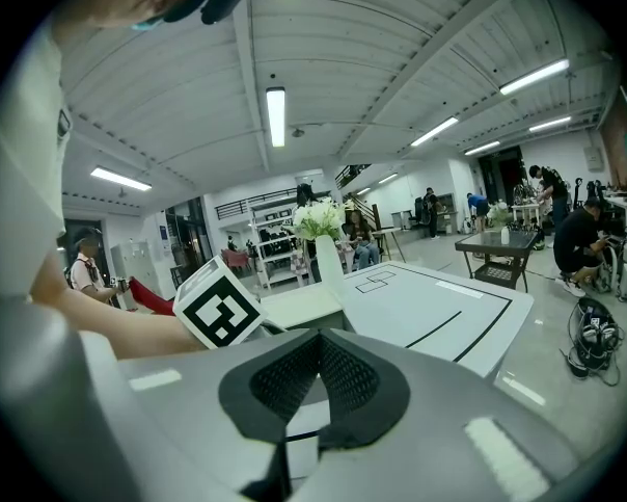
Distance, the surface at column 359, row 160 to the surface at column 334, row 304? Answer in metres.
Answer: 4.17 m
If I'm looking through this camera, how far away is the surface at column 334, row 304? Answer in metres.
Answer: 0.31 m
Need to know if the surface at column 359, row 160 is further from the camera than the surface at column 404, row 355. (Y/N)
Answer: Y
